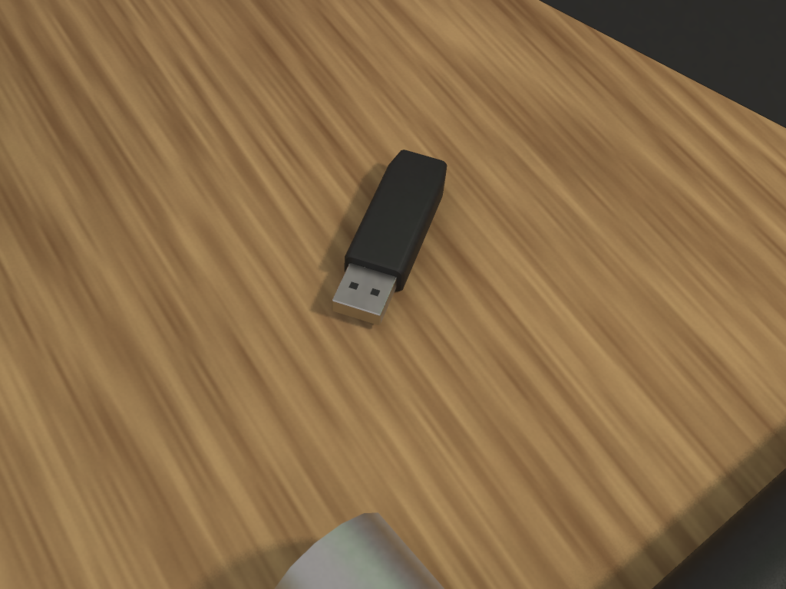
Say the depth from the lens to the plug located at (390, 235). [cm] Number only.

25.8

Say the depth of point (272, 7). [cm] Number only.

31.9

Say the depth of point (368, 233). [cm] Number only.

25.8

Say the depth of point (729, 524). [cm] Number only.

20.7

